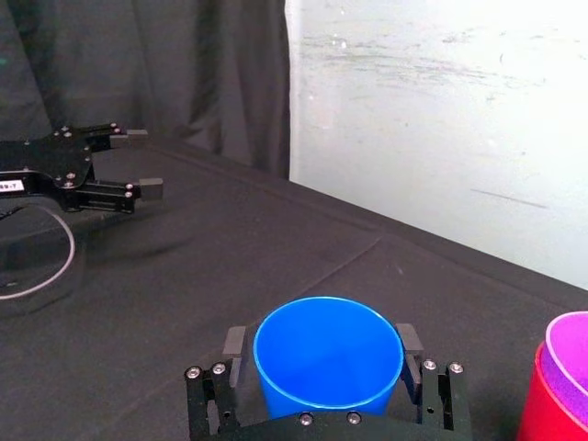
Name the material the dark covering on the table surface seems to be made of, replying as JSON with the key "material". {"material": "fabric"}
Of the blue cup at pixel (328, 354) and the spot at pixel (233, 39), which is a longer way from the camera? the spot at pixel (233, 39)
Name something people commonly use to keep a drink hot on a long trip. A vacuum flask
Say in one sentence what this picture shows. A robot gripper is holding a blue cup over a dark cloth, with a second gripper on the left and nested colourful cups on the right.
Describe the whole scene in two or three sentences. A black gripper holds a blue cup between its fingers above a surface covered in dark cloth. Another black robotic gripper reaches in from the left, and a pink or purple cup sits nested in a red one at the right edge. Behind them are a dark curtain and a scuffed white panel.
